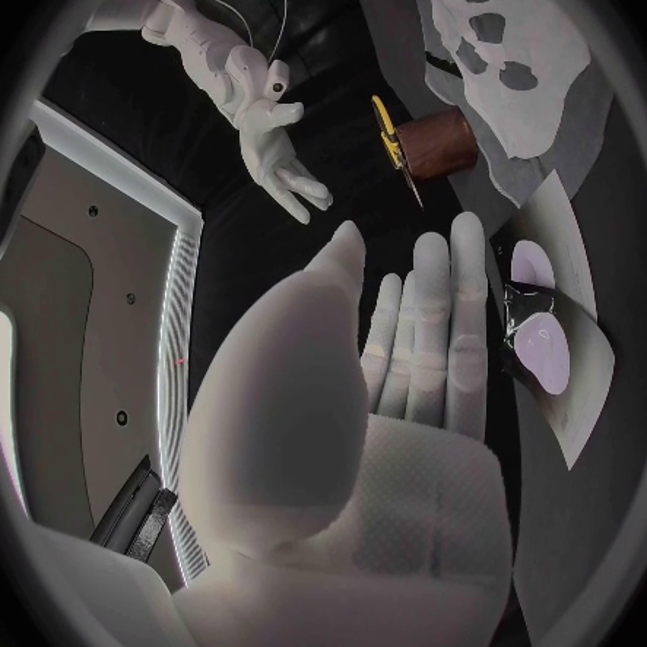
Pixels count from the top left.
In the comparison between the spot at (348, 148) and the spot at (262, 205), the closer to the camera is the spot at (348, 148).
The range from the camera to the spot at (374, 165) is 0.693 m.
From the viewpoint of this photo, the spot at (336, 116) is 0.828 m away.
In this photo, of the spot at (180, 419) and the spot at (475, 194), the one closer to the camera is the spot at (475, 194).
